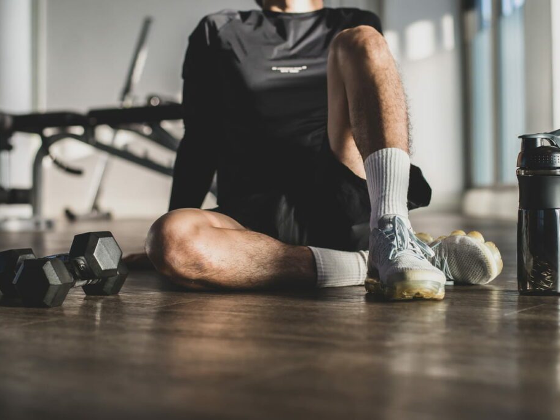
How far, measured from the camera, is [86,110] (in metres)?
6.75

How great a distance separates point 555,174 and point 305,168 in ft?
1.65

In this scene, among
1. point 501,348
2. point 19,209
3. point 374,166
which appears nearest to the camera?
point 501,348

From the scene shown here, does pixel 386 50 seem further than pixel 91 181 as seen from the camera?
No

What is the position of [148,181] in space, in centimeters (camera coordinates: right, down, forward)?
(-124, -27, 662)

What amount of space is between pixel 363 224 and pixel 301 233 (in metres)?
0.12

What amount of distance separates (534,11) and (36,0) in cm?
508

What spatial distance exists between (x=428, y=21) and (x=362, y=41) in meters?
5.29

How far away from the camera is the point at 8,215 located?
481cm

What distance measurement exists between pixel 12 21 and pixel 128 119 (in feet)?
6.75

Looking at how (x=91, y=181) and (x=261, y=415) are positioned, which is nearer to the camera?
(x=261, y=415)

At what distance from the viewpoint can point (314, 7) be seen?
151 cm

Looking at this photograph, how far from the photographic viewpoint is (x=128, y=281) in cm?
140

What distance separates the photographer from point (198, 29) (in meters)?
1.49

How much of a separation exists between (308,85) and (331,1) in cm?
524

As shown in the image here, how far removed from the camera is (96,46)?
679cm

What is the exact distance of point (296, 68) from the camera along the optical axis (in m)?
1.44

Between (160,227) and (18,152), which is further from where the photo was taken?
(18,152)

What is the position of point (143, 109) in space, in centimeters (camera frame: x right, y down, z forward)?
(-68, -50, 349)

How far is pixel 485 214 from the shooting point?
212 inches

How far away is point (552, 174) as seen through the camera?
1003mm

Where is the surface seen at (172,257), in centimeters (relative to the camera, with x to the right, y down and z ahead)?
(-18, 8, 116)

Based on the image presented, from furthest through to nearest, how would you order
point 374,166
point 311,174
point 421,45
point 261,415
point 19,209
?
point 421,45, point 19,209, point 311,174, point 374,166, point 261,415
